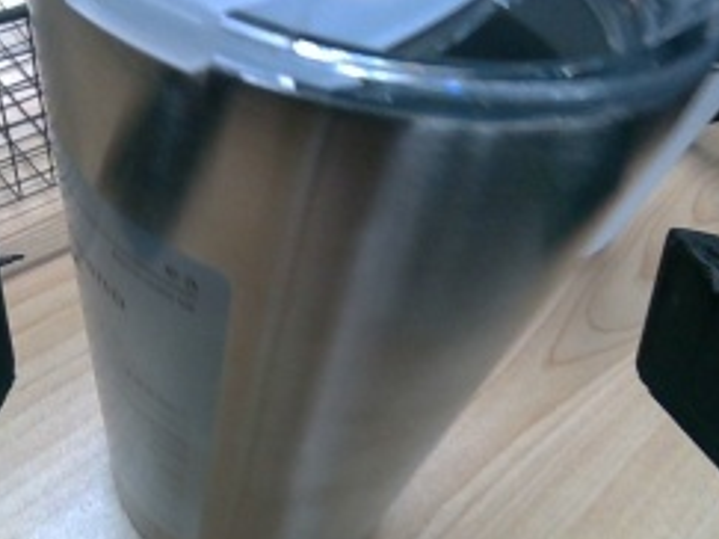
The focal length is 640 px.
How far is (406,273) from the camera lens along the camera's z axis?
73mm

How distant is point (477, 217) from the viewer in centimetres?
6.7

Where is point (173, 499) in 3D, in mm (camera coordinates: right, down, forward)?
(-40, 49, 134)

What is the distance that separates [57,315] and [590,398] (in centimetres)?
19.0

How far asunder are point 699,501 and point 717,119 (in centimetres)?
22.3

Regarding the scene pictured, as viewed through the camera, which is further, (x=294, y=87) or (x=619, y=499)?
(x=619, y=499)

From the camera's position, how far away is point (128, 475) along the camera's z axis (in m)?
0.145

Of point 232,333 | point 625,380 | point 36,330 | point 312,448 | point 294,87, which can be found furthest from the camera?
point 625,380

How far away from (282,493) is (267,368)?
1.70 inches

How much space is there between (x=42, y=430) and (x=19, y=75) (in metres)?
0.183

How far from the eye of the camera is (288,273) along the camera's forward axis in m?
0.072

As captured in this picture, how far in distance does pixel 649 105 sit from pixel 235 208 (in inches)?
1.64

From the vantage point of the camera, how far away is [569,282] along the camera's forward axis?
0.274 metres

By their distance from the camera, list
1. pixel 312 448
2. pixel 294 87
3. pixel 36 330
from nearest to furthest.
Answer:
pixel 294 87 < pixel 312 448 < pixel 36 330

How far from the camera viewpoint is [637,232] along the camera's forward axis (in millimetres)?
304

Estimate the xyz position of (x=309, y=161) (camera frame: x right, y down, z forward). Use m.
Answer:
(-0.005, -0.010, 0.060)

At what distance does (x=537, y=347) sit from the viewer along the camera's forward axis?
250mm

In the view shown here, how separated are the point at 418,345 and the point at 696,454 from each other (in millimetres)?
189

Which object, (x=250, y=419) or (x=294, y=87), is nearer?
(x=294, y=87)

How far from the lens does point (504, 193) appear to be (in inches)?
2.58

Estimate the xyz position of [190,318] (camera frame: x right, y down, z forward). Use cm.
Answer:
(-2.2, 0.6, 8.2)

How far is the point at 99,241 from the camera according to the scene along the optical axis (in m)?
0.082

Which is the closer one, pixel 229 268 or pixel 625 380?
pixel 229 268
